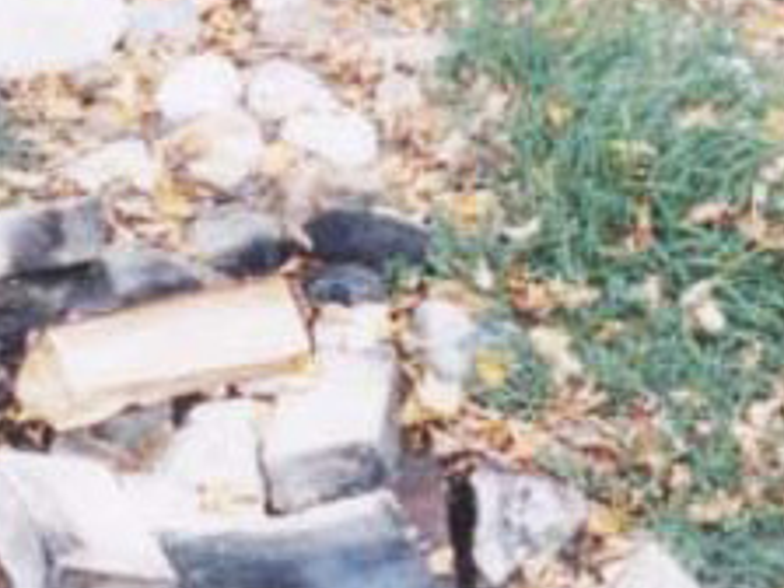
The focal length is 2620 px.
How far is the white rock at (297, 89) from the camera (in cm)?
490.2
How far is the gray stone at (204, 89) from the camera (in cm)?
490.6
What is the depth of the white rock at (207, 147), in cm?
474.2
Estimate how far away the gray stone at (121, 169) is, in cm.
472.7
